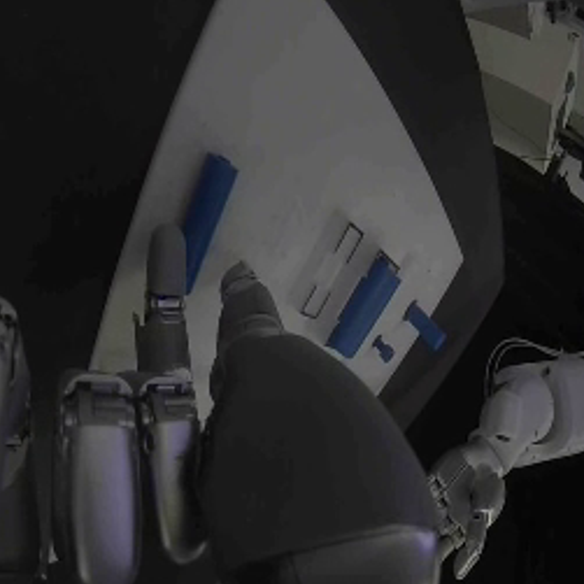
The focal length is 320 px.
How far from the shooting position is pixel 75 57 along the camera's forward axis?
0.081 metres

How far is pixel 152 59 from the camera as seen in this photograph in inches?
3.88

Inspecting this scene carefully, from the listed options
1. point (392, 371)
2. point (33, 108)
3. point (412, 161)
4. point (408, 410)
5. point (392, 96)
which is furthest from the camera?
point (408, 410)

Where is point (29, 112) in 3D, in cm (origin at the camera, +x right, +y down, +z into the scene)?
(-8.7, -5.5, 7.7)

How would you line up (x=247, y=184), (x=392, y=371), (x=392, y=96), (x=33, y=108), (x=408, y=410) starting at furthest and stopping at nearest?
(x=408, y=410) > (x=392, y=371) > (x=392, y=96) > (x=247, y=184) > (x=33, y=108)

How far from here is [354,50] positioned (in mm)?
153

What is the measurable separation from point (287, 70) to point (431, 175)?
0.170 m

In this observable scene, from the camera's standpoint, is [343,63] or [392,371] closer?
[343,63]

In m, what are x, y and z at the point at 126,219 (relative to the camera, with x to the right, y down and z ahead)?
(-0.069, -0.027, 0.120)

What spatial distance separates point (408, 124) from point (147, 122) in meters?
0.173

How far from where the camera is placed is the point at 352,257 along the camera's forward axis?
20.9 centimetres

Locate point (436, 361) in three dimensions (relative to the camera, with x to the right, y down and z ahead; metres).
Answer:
(0.287, 0.100, 0.591)

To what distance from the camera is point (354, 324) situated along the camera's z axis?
0.223 meters

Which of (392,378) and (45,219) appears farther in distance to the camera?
(392,378)

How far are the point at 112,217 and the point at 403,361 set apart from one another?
418mm

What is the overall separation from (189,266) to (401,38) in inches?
6.58

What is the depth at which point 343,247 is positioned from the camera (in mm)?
202

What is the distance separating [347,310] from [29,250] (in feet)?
0.639

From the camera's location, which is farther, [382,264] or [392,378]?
[392,378]

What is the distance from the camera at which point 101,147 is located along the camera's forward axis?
10.1 centimetres

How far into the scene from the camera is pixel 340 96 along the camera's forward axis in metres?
0.161

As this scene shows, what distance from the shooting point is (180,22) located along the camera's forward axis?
0.099m

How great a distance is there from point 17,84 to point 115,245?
2.67 inches
